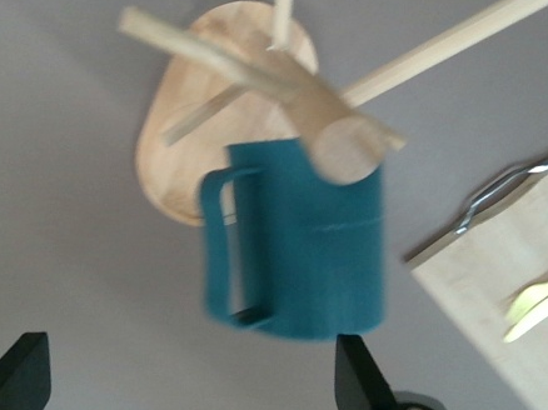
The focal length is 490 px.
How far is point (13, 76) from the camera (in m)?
0.430
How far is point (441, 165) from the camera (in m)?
0.487
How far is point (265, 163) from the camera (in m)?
0.227
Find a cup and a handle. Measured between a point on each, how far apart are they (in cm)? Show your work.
Cup: at (307, 276), depth ≈ 22.4 cm
Handle: at (250, 316), depth ≈ 23.5 cm
Gap in the image plane ≈ 3.3 cm
Depth gap = 23.5 − 22.4 = 1.1 cm
Distance = √(gap in the image plane² + depth gap²) = √(3.3² + 1.1²) = 3.5 cm
